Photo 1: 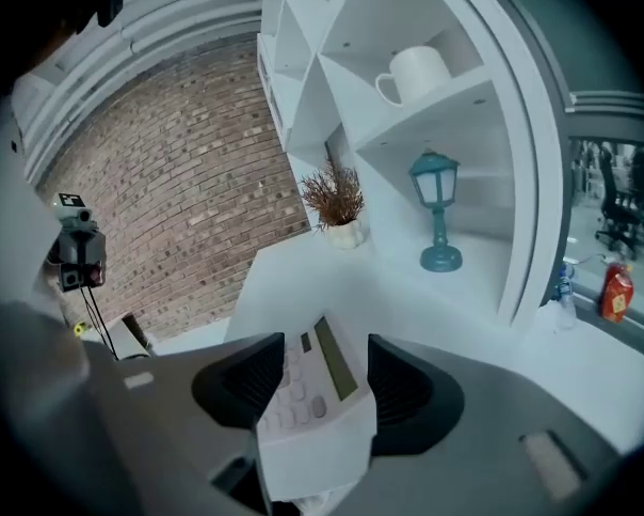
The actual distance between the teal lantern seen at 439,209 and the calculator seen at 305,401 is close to 29.6 cm.
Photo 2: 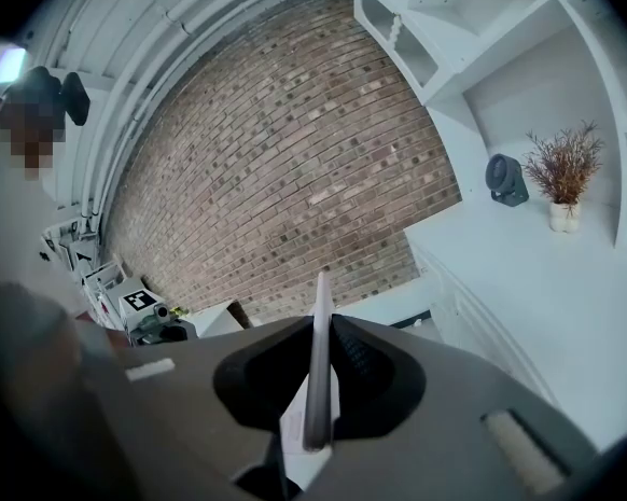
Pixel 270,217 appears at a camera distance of 98.3 cm.
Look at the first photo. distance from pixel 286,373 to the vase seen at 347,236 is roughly 39.3 cm
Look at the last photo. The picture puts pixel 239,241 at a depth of 109.5 cm.
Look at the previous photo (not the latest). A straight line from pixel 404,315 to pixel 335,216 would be 34.1 cm long.
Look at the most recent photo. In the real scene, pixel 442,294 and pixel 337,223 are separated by 63.7 cm, point to point.
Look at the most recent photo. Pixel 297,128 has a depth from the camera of 76.0 cm.
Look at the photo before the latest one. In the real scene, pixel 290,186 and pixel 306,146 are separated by 28.0 cm, point to point.
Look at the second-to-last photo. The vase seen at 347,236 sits 47.5 cm from the camera.
